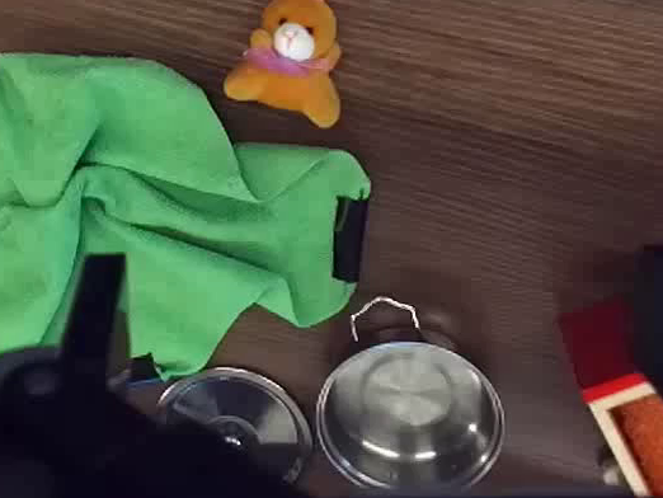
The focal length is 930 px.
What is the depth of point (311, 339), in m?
0.538
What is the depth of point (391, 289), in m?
0.517
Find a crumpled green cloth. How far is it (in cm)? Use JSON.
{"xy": [177, 206], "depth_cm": 51.0}
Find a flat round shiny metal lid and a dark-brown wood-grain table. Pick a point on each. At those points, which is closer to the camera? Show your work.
Flat round shiny metal lid: at (253, 410), depth ≈ 55.8 cm
Dark-brown wood-grain table: at (532, 92), depth ≈ 46.8 cm
Compare the depths: 46.8 < 55.8
Closer to the camera: dark-brown wood-grain table
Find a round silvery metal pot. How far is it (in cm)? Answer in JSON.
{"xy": [413, 416], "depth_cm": 53.8}
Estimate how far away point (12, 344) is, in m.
0.557
